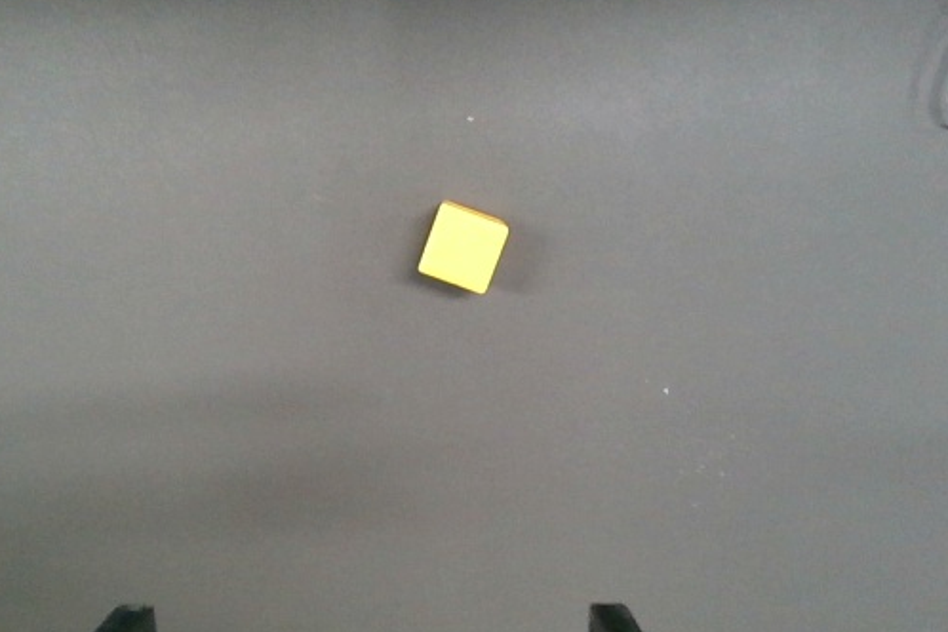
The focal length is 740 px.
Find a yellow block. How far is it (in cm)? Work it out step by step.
Pixel: (467, 238)
Edge pixels: (451, 282), (476, 212)
Size in pixels = √((476 - 451)² + (282 - 212)²) = 74 px
Actual size ≈ 5.1 cm
Depth = focal length · actual size / size in pixels = 740 · 5.1 / 74 = 51.0 cm
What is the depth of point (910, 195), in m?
0.528
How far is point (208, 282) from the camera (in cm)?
57.8
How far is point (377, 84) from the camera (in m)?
0.534
